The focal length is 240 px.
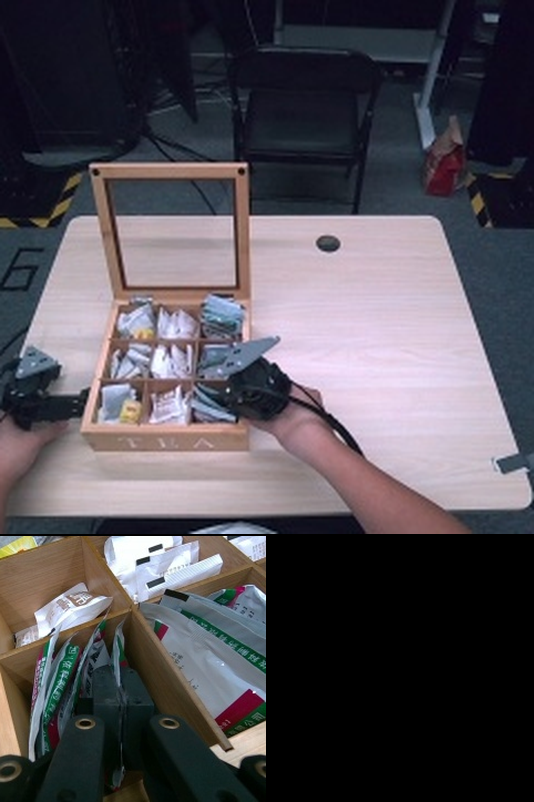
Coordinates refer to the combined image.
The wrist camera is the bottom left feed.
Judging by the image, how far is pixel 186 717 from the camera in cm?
10.4

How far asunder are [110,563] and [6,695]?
0.364ft

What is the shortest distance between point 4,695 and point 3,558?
90mm

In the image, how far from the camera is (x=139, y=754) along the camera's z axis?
8.2 centimetres

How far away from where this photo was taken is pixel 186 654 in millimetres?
122

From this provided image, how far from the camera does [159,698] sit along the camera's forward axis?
122 millimetres

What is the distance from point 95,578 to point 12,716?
0.099 m

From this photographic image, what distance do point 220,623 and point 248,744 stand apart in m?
0.051

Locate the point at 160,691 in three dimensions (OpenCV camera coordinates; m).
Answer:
(0.012, 0.011, 0.119)

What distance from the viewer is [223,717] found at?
11.6 cm

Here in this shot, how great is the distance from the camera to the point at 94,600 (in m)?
0.134

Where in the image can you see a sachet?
[113, 654]

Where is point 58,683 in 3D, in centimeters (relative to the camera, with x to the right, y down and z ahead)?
(-3.0, 0.6, 9.5)

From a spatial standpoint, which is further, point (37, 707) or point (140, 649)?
point (140, 649)

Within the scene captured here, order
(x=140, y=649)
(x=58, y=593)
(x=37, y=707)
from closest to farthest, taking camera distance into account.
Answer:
1. (x=37, y=707)
2. (x=140, y=649)
3. (x=58, y=593)

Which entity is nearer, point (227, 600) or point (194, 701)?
point (194, 701)

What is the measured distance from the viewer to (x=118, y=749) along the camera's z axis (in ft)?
0.271

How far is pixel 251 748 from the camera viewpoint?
0.090m
